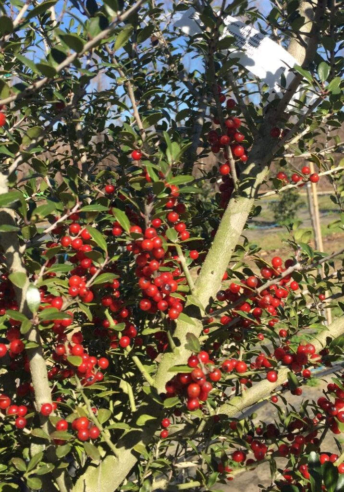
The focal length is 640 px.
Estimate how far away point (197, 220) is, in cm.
54.2
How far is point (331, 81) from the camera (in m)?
0.43
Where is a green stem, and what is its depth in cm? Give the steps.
Position in the image: (95, 417)
Edge pixels: (74, 376), (116, 455)
Apparent size = √((116 - 74)² + (455 - 376)²) = 89 px
True size ≈ 6.2 cm
Depth = focal length × true size / apparent size = 640 × 6.2 / 89 = 44.6 cm
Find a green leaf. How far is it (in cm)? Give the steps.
Position in the image: (53, 314)
Edge pixels: (38, 313), (70, 315)
Apparent size = √((70 - 38)² + (315 - 313)²) = 32 px
True size ≈ 1.9 cm
Depth = focal length × true size / apparent size = 640 × 1.9 / 32 = 38.0 cm
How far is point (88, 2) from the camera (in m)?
0.41
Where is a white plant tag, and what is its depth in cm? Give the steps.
Position in the image: (249, 49)
Edge pixels: (184, 12), (293, 75)
Apparent size = √((293 - 184)² + (75 - 12)²) = 126 px
True size ≈ 8.8 cm
Depth = focal length × true size / apparent size = 640 × 8.8 / 126 = 44.7 cm
